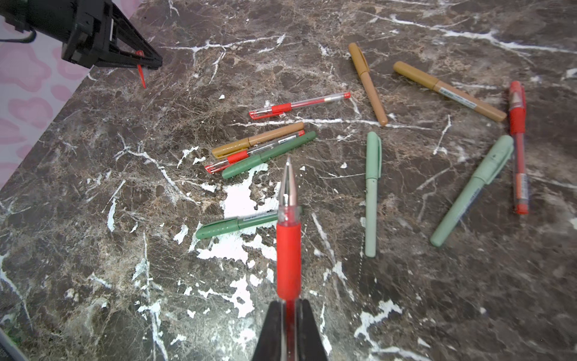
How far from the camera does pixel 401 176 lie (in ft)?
0.78

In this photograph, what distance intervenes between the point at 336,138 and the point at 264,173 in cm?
10.7

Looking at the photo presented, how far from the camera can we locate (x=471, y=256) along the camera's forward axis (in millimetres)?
198

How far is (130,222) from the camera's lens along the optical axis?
29.7 cm

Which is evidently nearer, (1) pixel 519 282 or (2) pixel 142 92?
(1) pixel 519 282

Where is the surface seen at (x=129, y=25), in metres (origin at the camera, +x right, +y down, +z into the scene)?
(-0.219, -0.203, 0.282)

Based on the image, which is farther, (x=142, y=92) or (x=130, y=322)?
(x=142, y=92)

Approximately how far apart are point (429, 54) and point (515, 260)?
25.5 cm

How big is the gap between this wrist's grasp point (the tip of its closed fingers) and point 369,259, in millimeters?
154

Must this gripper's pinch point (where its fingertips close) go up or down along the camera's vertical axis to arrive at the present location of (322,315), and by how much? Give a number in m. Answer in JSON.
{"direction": "down", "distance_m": 0.079}

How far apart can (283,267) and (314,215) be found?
0.536 feet

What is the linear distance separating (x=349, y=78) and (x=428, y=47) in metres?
0.12

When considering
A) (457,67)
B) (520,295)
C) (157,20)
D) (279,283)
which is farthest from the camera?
(157,20)

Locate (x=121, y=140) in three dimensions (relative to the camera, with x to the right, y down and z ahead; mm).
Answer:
(-294, -66, 359)

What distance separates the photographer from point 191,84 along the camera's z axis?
1.209ft

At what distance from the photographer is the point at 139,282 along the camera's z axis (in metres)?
0.26

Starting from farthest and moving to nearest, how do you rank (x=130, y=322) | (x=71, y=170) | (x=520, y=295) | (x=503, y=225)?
(x=71, y=170), (x=130, y=322), (x=503, y=225), (x=520, y=295)

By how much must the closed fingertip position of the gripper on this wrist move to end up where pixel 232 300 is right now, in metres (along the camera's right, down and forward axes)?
(-0.061, 0.078, 0.137)

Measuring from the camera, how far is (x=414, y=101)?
0.27m

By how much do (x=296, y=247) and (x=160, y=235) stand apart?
0.27 m

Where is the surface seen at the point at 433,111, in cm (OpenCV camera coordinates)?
(18.5, -8.1, 25.5)

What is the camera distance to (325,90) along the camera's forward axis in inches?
11.87

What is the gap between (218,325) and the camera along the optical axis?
0.742 feet

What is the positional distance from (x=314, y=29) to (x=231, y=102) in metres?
0.19

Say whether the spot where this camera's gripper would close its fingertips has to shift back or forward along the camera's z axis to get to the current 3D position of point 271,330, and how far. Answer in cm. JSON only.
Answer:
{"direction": "back", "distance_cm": 2.2}

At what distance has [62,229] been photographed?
0.32 metres

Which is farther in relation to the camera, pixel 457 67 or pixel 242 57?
pixel 242 57
